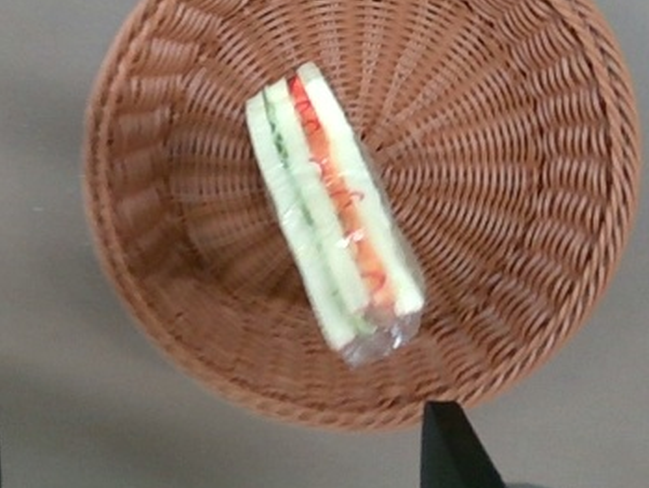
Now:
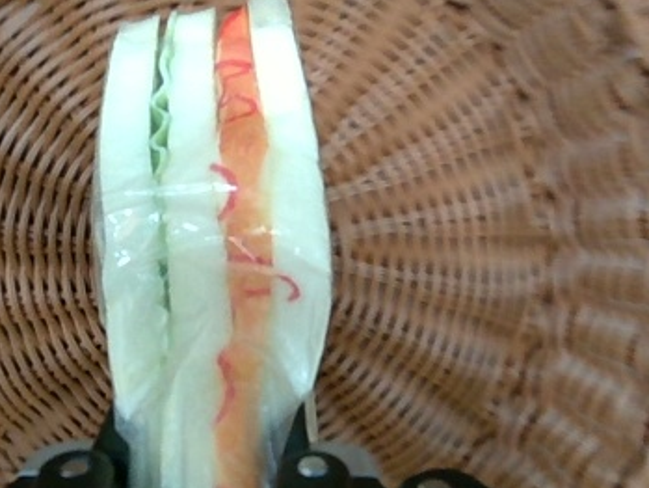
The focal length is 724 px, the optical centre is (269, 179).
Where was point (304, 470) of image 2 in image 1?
on the gripper
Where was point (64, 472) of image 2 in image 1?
on the gripper
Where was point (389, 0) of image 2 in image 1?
out of view
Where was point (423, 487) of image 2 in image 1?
on the gripper
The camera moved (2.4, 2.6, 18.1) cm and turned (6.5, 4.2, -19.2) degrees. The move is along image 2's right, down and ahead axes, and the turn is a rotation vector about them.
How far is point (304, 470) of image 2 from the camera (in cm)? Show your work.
Same point in image 1: it moves with the camera, so can't triangulate
Estimated depth ≈ 11.6 cm
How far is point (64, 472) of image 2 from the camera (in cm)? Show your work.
Same point in image 1: it moves with the camera, so can't triangulate
Estimated depth ≈ 11.5 cm
